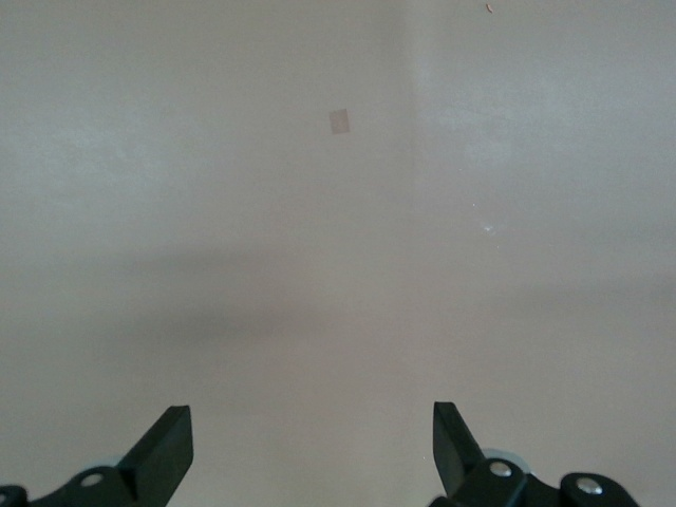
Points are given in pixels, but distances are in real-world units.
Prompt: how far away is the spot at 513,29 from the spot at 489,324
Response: 38.9 cm

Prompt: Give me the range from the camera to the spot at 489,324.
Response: 58.3 cm

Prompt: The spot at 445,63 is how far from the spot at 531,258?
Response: 28.3 cm

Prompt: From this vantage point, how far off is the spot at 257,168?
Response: 54.6 cm

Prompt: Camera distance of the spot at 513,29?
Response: 50.8 cm

